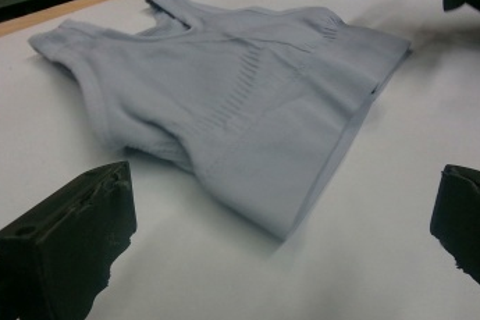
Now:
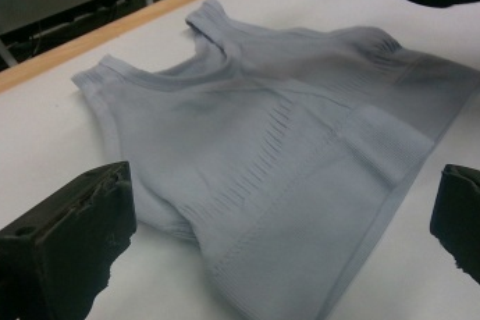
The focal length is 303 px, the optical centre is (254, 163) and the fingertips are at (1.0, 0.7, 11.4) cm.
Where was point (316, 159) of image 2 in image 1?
[285, 92]
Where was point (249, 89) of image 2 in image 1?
[219, 40]
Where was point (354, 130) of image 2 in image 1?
[315, 70]
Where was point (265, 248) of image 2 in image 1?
[248, 158]
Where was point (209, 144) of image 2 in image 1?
[187, 82]
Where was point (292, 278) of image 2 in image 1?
[274, 182]
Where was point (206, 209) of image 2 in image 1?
[192, 127]
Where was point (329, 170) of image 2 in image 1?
[296, 102]
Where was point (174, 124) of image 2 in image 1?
[151, 67]
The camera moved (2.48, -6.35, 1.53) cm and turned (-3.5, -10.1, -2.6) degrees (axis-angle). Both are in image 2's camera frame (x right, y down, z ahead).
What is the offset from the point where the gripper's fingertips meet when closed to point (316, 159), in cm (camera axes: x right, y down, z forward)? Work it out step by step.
Match in image 1: (285, 92)
Lens distortion: small
With the camera's turn undone = (285, 92) rotated by (3.5, 10.1, 2.6) degrees = (345, 72)
Disparity in y = 72 - 159 = -87 px
Pixels from centre = 72 - 163 = -91 px
Depth = (focal length * move down - pixels from centre * move ahead) / disparity = (303 * (-6.35) - (-91) * 1.53) / (-87) = (-1924.05 - (-139.23)) / (-87) = -1784.82 / (-87) = 20.5 cm
Right of the camera = (x - centre x) * depth / focal length = (316 - 254) * 20.5 / 303 = 4.2 cm
Down from the camera = (y - centre y) * depth / focal length = (159 - 163) * 20.5 / 303 = -0.3 cm
From the fingertips = (right, down, depth) - fingertips = (4.2, -0.3, 20.5) - (1.0, 0.7, 11.4) = (3.2, -1.0, 9.1) cm
Between the fingers? no
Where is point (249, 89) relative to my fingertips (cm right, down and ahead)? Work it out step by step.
Match in image 1: (219, 40)
Lens distortion: small
With the camera's turn undone = (219, 40) rotated by (3.5, 10.1, 2.6) degrees = (279, 18)
Disparity in y = 18 - 89 = -71 px
Pixels from centre = 18 - 163 = -145 px
Depth = (focal length * move down - pixels from centre * move ahead) / disparity = (303 * (-6.35) - (-145) * 1.53) / (-71) = (-1924.05 - (-221.85)) / (-71) = -1702.2 / (-71) = 24.0 cm
Right of the camera = (x - centre x) * depth / focal length = (249 - 254) * 24.0 / 303 = -0.4 cm
Down from the camera = (y - centre y) * depth / focal length = (89 - 163) * 24.0 / 303 = -5.9 cm
From the fingertips = (right, down, depth) - fingertips = (-0.4, -5.9, 24.0) - (1.0, 0.7, 11.4) = (-1.4, -6.6, 12.6) cm
Between the fingers? no
